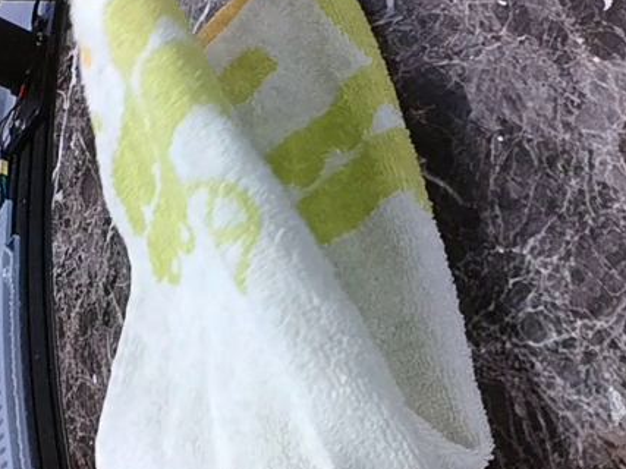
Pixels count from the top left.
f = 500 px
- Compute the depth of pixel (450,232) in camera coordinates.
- 0.140 metres.
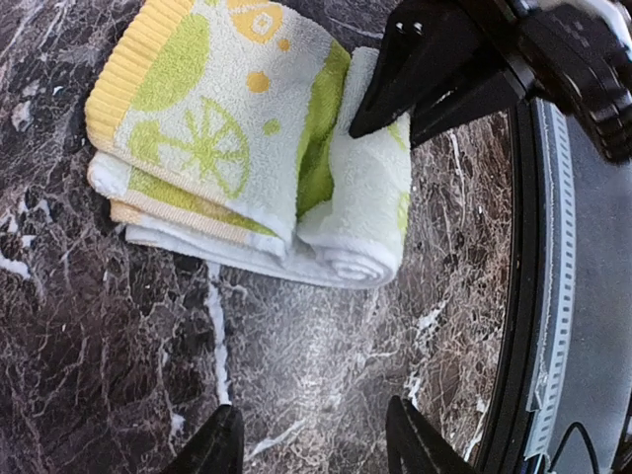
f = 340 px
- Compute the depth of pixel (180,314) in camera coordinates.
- 0.142 metres.
